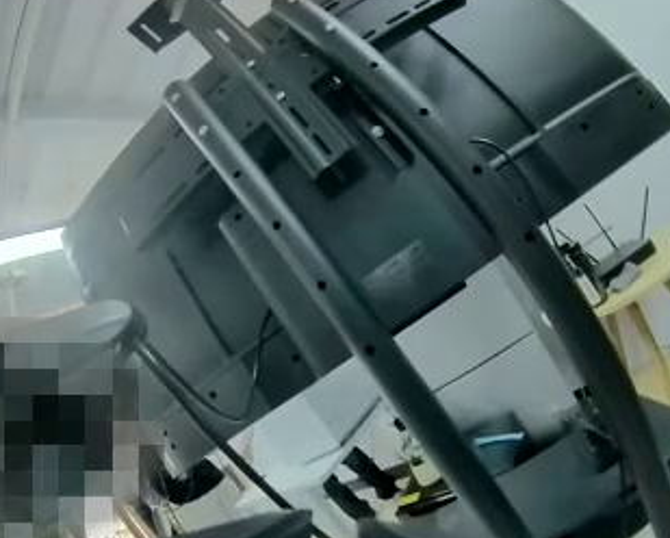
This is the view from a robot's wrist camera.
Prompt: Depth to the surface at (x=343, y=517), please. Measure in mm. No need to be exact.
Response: 990 millimetres.

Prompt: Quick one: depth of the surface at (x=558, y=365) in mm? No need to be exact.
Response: 1026 millimetres.

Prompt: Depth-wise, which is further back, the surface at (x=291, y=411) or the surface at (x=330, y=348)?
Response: The surface at (x=291, y=411).

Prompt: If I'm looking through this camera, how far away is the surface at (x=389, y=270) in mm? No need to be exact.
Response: 460 millimetres.

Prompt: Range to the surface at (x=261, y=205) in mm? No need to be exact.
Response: 409 millimetres.

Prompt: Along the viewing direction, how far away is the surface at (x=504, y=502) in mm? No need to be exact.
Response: 307 millimetres.

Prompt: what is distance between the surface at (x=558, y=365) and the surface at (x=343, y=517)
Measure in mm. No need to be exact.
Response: 994 millimetres.

